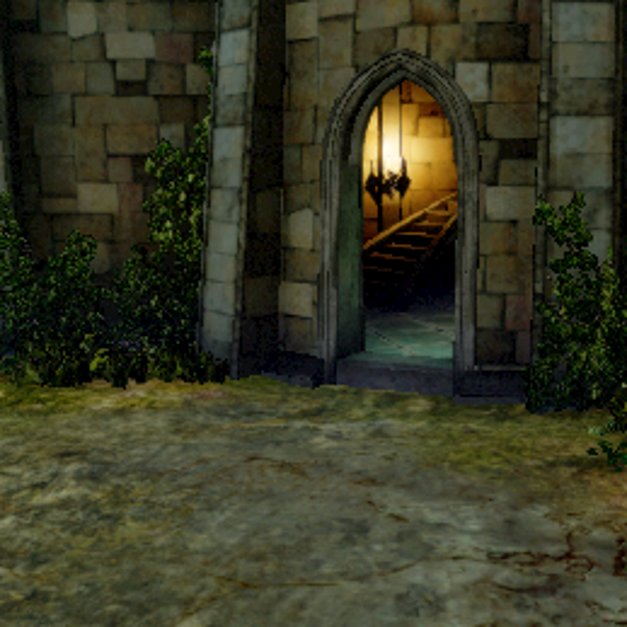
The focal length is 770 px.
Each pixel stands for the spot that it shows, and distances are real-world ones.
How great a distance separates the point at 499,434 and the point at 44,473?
4.30 metres

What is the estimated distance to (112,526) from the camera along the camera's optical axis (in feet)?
19.1

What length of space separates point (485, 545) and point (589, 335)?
12.2ft

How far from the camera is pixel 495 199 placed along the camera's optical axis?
909 cm

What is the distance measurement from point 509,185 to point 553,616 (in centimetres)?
582

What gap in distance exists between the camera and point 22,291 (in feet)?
38.5

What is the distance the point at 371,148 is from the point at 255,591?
556 inches

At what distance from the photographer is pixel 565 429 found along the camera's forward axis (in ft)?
25.2

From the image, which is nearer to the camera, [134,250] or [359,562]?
[359,562]

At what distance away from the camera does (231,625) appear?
4.42 meters

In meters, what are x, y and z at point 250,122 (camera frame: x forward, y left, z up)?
(9.92, 0.73, 2.35)

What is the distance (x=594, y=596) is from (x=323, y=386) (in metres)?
5.88

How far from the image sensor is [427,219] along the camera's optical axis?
1794cm

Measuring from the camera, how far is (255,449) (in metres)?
7.43

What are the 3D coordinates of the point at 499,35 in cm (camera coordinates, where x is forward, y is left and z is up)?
(892, -218, 317)

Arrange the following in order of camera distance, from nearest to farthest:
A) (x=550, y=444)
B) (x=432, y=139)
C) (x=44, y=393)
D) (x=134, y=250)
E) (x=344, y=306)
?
(x=550, y=444)
(x=44, y=393)
(x=344, y=306)
(x=134, y=250)
(x=432, y=139)

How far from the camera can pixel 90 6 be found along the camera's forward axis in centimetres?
1202

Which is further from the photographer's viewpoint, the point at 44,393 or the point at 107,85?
the point at 107,85

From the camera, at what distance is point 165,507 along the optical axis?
612cm

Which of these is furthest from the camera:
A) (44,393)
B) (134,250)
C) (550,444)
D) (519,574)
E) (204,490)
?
(134,250)

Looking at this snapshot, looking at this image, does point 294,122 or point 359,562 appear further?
point 294,122

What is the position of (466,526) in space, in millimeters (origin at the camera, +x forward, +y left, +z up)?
(5525, -1138, -1575)

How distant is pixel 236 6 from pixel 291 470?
6.27 m
